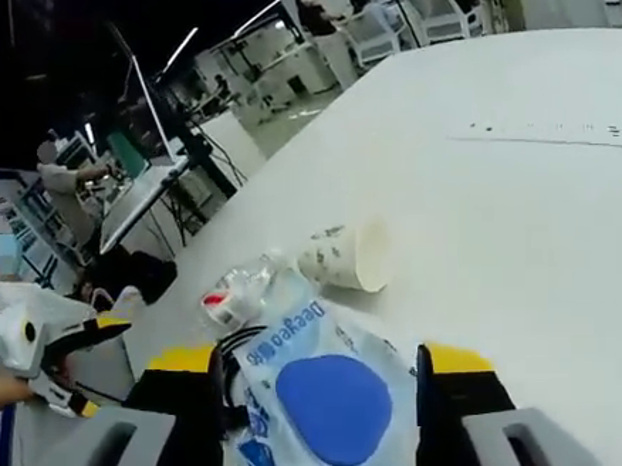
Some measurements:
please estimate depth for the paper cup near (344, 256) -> about 263 millimeters
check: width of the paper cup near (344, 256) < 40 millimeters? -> no
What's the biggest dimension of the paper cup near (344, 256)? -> about 90 millimeters
